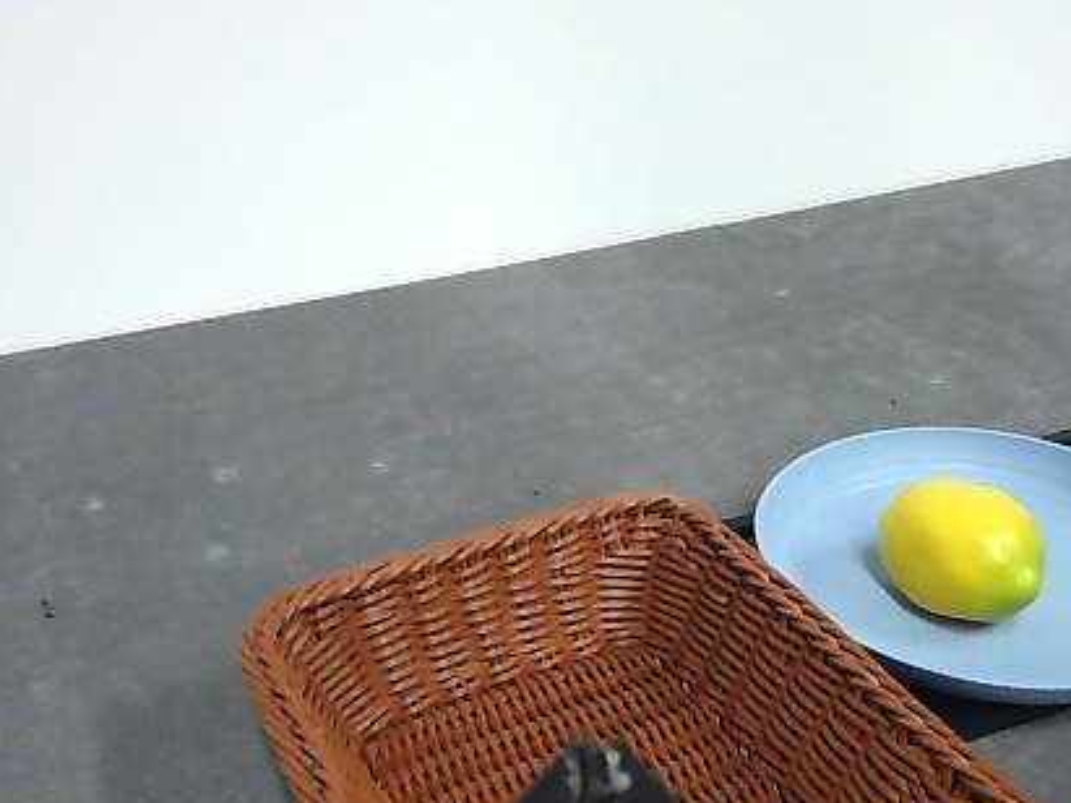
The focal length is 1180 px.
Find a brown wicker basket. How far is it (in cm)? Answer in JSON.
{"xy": [423, 681], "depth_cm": 46.3}
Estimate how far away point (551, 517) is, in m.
0.477
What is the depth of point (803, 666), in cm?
42.0
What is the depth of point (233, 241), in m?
0.749
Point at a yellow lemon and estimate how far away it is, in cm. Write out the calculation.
Pixel: (960, 540)
Opposite edges: (882, 533), (1043, 565)
Size in pixels = √((1043 − 882)² + (565 − 533)²) = 164 px
True size ≈ 6.6 cm
Distance from the camera = focal length × true size / size in pixels = 1180 × 6.6 / 164 = 47.5 cm
